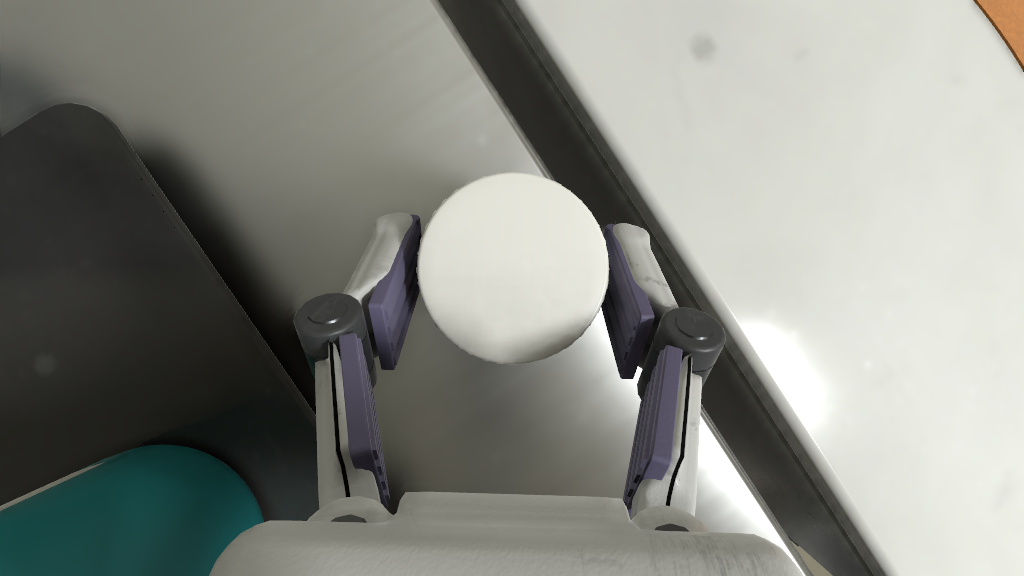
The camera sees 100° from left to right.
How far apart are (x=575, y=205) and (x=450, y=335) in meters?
0.047

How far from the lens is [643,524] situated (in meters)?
0.066

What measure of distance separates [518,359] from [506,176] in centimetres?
4.8

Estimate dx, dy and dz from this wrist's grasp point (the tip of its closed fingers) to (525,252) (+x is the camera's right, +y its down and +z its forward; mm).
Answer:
(4, -4, -23)

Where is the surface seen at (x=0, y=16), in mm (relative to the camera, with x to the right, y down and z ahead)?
(-237, -126, 201)

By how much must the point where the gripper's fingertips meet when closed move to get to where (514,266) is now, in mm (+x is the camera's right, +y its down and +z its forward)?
(1, 0, -23)

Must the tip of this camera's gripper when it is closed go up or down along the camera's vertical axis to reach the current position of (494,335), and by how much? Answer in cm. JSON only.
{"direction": "down", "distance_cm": 1.8}

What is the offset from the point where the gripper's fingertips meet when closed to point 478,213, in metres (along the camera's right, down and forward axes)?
(-0.009, -0.014, -0.023)

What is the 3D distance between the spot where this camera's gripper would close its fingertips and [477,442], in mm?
111

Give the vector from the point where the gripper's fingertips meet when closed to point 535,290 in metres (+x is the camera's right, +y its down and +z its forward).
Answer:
(0.006, 0.006, -0.022)

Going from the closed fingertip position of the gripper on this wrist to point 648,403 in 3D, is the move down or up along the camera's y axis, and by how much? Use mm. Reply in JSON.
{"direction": "down", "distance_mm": 31}

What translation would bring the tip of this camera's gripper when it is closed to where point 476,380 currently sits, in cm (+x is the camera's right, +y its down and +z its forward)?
(-1.7, 5.0, 7.4)

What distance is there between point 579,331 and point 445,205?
48mm

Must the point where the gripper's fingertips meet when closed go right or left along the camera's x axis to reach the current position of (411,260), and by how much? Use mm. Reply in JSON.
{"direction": "left", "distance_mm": 30}

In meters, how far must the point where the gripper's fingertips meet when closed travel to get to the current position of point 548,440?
0.112

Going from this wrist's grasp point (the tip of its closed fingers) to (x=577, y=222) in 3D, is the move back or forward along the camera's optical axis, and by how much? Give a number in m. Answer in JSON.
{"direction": "back", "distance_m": 0.022}

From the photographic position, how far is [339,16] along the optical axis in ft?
0.674

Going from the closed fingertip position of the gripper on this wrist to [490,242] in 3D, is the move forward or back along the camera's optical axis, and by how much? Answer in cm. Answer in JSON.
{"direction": "back", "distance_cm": 2.3}

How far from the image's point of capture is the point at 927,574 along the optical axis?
219 mm

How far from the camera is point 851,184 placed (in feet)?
0.702
